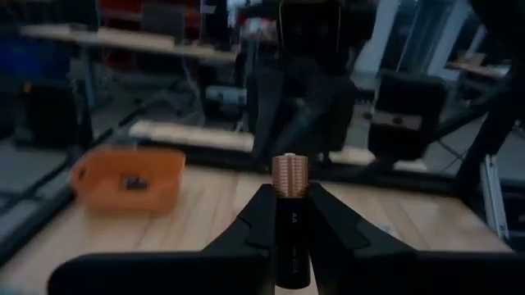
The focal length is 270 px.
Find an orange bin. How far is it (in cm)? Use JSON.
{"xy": [125, 177], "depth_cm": 45.7}
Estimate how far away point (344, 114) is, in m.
0.17
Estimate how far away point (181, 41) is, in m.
2.77
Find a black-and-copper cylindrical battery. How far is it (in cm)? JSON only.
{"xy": [289, 164], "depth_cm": 10.2}
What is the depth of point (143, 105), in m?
3.00
